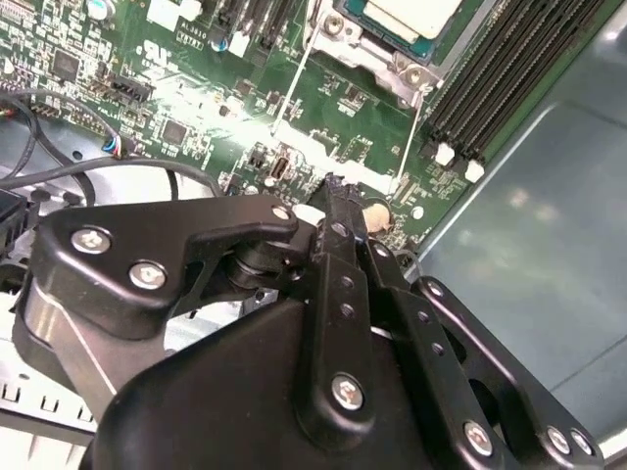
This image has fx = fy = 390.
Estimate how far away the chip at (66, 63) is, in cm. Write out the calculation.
Actual size ≈ 1.3 cm
Edge pixels: (61, 79), (69, 55)
Size in pixels = √((69 - 61)² + (79 - 55)²) = 25 px
Depth = focal length · actual size / size in pixels = 390 · 1.3 / 25 = 20.3 cm
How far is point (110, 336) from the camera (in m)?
0.067
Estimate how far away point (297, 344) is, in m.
0.076
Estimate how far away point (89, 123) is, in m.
0.206
